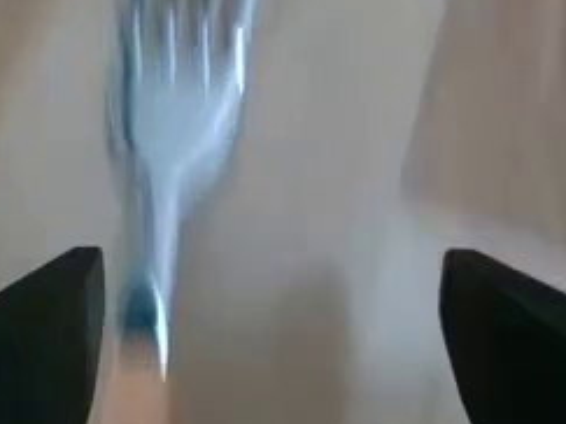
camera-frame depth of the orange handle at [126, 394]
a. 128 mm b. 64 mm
a
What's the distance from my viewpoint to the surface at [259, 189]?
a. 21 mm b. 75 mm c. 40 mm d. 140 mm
d
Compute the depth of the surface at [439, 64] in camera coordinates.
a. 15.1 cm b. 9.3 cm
a
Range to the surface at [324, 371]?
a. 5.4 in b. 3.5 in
a
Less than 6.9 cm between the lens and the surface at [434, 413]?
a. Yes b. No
b
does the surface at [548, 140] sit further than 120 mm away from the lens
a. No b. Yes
b
